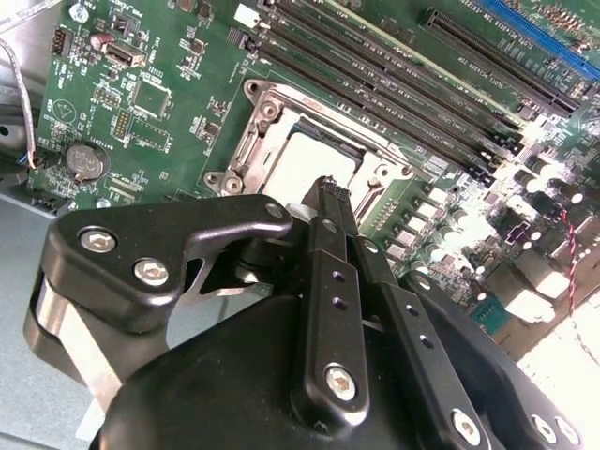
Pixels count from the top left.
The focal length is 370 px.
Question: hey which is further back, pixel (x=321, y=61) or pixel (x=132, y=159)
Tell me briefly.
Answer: I'd go with pixel (x=132, y=159).

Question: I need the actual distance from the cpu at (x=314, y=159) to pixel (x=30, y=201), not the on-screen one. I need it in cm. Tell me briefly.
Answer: Roughly 16.9 cm.

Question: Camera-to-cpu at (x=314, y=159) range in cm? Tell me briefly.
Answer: Approximately 19.8 cm.

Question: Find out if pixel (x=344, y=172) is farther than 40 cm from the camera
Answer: No.

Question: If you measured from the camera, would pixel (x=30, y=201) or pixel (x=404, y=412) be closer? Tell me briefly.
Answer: Pixel (x=404, y=412) is closer to the camera.

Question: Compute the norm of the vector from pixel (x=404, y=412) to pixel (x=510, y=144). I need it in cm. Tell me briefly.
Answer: They're about 16.2 cm apart.

